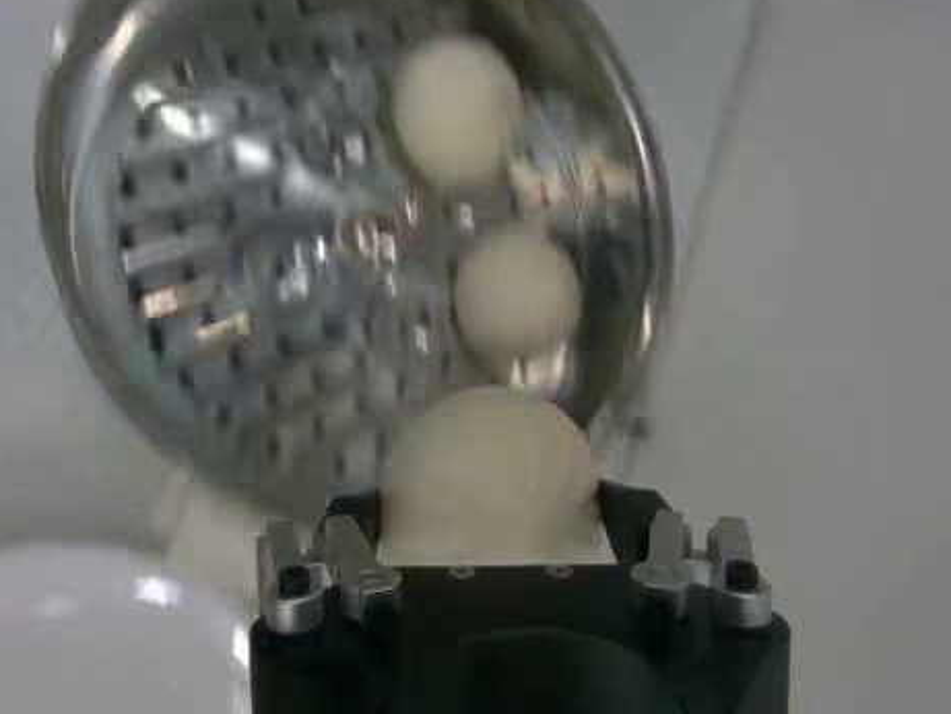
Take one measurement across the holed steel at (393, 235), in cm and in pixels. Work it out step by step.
True size ≈ 29.3 cm
Opposite edges: (44, 235), (671, 235)
Size in pixels = 671 − 44 = 627 px
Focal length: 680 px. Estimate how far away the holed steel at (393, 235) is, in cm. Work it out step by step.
Depth = focal length × true size / size in pixels = 680 × 29.3 / 627 = 31.8 cm
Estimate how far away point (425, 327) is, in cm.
37.8
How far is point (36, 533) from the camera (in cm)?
40.8
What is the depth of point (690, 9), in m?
0.689
